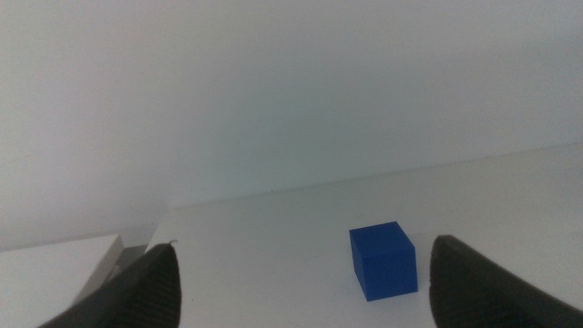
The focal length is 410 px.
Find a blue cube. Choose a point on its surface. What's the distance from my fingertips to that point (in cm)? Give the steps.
Where the fingertips would meet: pixel (305, 271), depth ≈ 11.9 cm
Blue cube: pixel (383, 249), depth ≈ 37.9 cm
Forward = object depth − fingertip depth = 37.9 − 11.9 = 26.0 cm
Right of the fingertips ≈ 8.1 cm
Down from the fingertips ≈ 4.7 cm
Total distance = √(forward² + right² + down²) = √(26.0² + 8.1² + 4.7²) = 27.6 cm
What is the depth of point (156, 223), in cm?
67.0
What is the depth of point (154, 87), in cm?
58.8
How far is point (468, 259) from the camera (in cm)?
9.9
